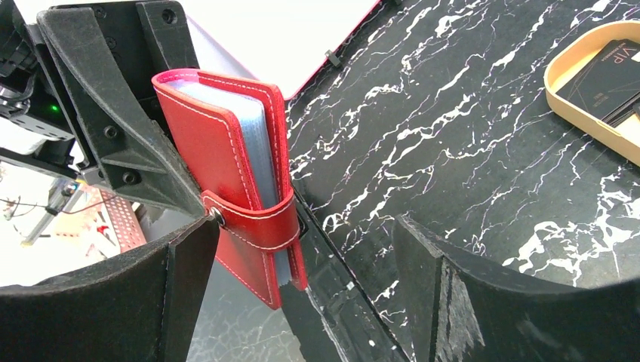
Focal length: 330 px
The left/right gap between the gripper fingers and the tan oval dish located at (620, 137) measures 28.9 centimeters right.
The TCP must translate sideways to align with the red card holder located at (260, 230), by 1.6 centimeters left.
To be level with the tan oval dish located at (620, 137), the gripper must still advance 14.0 centimeters.
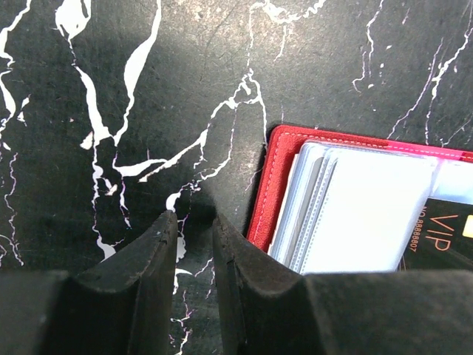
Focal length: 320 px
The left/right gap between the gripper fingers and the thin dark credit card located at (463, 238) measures 12.7 centimeters right.
